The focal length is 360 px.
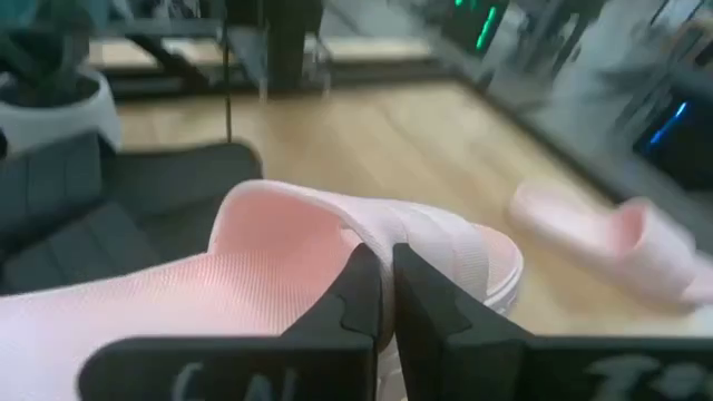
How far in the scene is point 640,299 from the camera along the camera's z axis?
41.8cm

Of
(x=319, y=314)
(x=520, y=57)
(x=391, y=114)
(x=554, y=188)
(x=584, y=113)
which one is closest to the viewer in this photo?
(x=319, y=314)

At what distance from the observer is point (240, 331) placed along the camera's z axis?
0.457 feet

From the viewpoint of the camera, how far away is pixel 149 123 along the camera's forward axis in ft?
1.513

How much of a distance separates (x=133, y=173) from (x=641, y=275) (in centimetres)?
52.3

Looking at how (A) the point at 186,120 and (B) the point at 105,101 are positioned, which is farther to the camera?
(A) the point at 186,120

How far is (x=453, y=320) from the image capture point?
6.1 cm

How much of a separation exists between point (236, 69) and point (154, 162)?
0.312 metres

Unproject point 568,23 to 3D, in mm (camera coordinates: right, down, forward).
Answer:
(1996, -1665, 3369)

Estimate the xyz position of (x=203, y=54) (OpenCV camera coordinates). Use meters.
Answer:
(-0.244, -0.237, 0.578)

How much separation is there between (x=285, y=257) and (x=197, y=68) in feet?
1.548

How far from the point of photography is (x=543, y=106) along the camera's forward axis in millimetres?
3042

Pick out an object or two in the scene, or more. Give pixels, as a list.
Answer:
- pink slide [334, 251]

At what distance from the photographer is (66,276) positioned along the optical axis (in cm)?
20.0

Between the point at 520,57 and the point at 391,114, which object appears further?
the point at 520,57

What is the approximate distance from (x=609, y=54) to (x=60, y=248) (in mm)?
4984

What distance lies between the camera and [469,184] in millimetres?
510

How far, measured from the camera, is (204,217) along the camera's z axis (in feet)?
0.906
